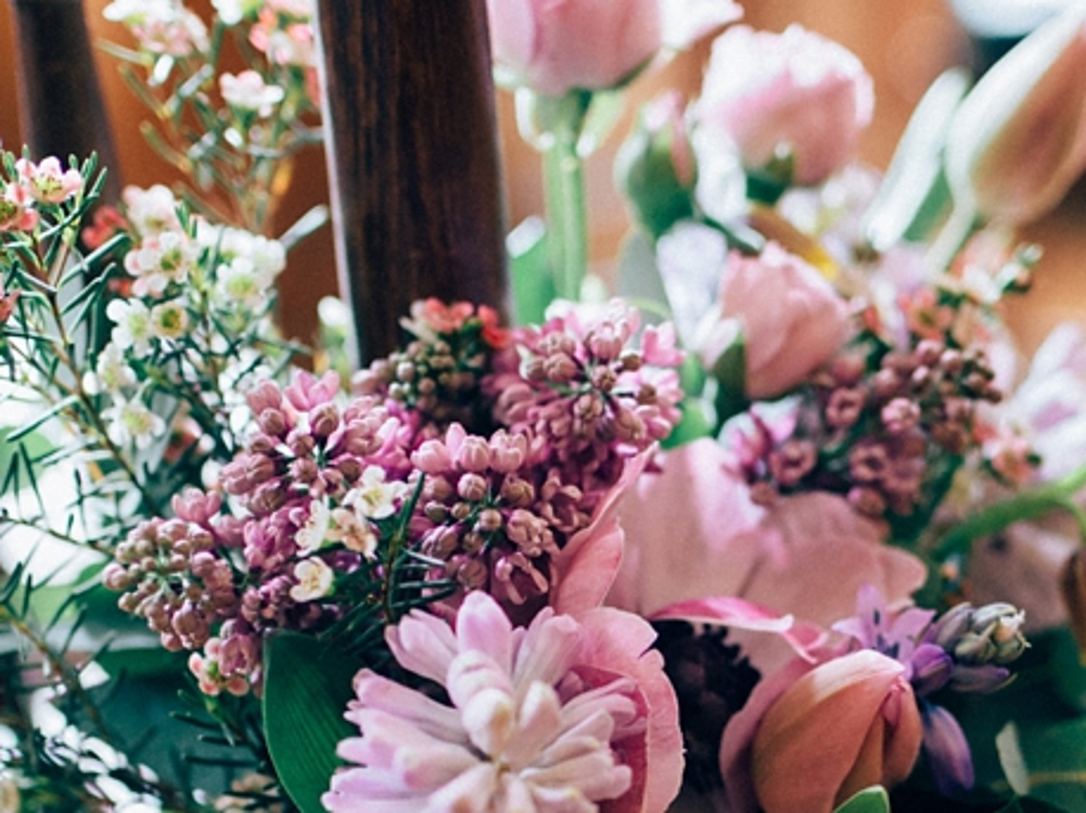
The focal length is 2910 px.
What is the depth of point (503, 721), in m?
0.596
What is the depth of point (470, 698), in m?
0.598
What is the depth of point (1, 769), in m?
0.684
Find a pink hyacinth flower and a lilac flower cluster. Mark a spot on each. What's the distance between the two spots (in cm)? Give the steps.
Pink hyacinth flower: at (473, 797), depth ≈ 59.2 cm
Lilac flower cluster: at (401, 479), depth ≈ 64.4 cm
Offset across the image ≈ 7.3 cm
Depth offset = 64.4 - 59.2 = 5.2 cm
Total distance = √(offset across the image² + depth offset²) = √(7.3² + 5.2²) = 9.0 cm
